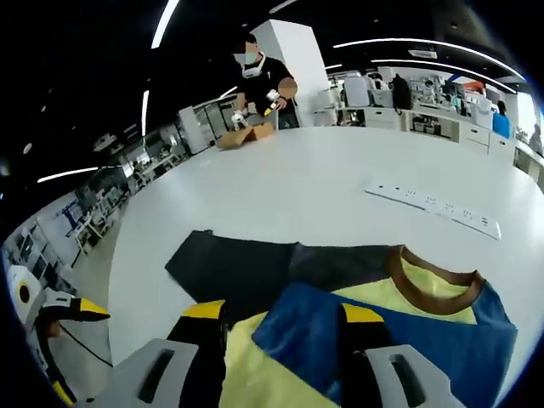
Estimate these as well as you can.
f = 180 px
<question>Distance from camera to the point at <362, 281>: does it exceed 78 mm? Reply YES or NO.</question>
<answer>YES</answer>
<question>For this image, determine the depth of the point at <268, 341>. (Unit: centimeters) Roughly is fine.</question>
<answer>approximately 15 cm</answer>
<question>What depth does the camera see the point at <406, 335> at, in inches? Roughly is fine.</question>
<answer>approximately 4 in</answer>
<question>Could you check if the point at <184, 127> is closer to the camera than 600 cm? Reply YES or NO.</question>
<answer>YES</answer>
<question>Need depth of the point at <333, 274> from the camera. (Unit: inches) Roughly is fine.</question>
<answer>approximately 8 in</answer>
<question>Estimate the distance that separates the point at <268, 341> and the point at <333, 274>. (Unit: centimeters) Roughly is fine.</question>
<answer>approximately 11 cm</answer>
